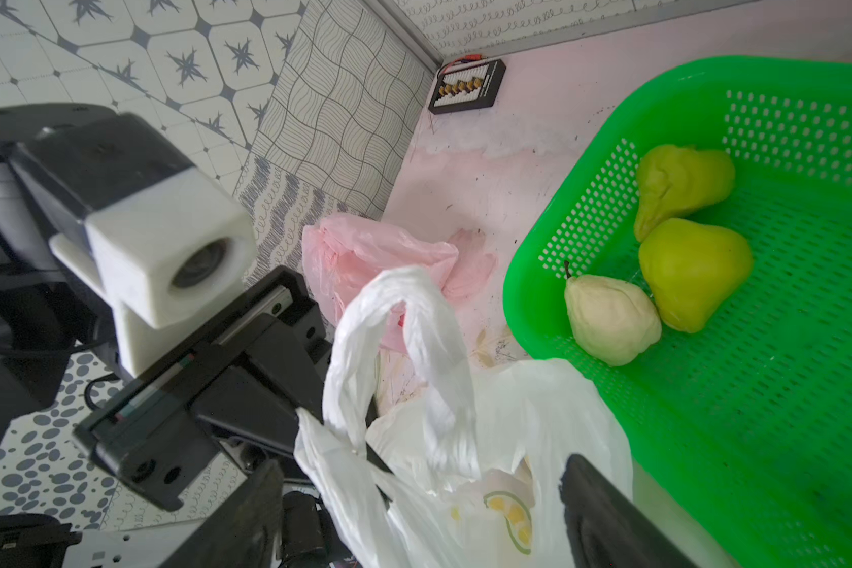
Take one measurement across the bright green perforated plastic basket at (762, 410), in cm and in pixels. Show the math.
Actual size ~ 31.3 cm
Opposite edges: (706, 59), (706, 528)
Apparent size = 528 - 59 = 469 px
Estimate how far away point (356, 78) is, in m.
0.65
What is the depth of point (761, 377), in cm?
27.0
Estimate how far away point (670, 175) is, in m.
0.29
